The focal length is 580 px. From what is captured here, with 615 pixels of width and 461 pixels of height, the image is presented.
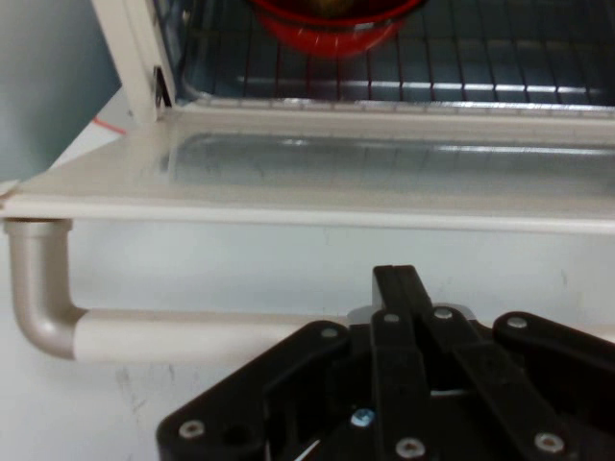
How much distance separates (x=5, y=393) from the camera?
1.234 feet

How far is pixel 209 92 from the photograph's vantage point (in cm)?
47.9

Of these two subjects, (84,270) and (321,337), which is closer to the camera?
(321,337)

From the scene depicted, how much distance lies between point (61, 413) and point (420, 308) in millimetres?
299

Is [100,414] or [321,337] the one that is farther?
[100,414]

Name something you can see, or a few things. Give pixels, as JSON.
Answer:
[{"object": "door pane", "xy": [383, 182]}, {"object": "handle bar", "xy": [192, 337]}]

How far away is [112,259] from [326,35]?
8.61 inches

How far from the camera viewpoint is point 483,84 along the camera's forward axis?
48.7cm

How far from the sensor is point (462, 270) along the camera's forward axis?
426mm

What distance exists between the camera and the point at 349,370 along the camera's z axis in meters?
0.141

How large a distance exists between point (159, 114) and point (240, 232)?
104 millimetres

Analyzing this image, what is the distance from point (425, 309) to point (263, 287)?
0.880 ft

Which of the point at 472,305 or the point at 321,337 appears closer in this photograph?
the point at 321,337

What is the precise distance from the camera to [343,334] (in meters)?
0.143

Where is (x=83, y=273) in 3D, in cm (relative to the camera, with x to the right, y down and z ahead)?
(-16.0, 3.1, 41.7)

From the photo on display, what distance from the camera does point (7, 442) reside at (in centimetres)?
36.2

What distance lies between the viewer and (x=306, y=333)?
0.144m

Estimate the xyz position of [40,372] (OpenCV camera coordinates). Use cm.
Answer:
(-17.5, 9.3, 38.4)
